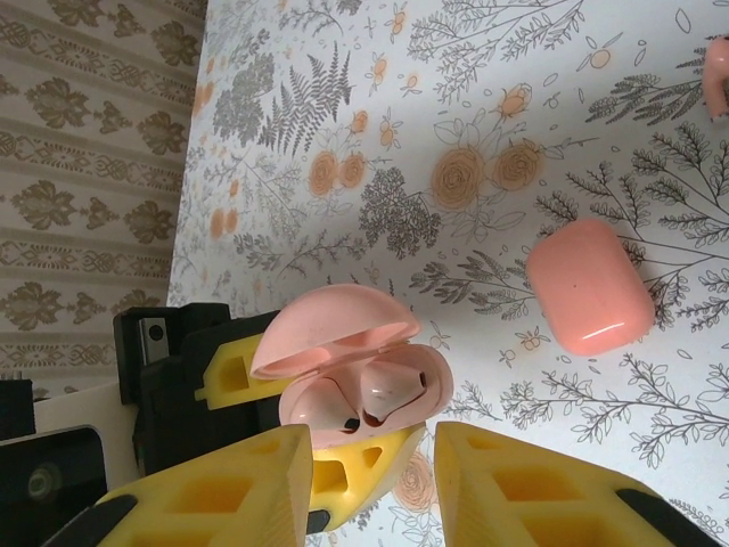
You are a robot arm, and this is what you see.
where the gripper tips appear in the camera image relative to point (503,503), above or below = Above.
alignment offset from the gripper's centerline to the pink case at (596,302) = 99 mm to the right, 21 mm down.
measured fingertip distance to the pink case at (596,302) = 141 mm.
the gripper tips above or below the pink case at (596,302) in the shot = Below.
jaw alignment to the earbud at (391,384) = 5 mm to the right, 0 mm up.
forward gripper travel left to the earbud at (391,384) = 19 mm.
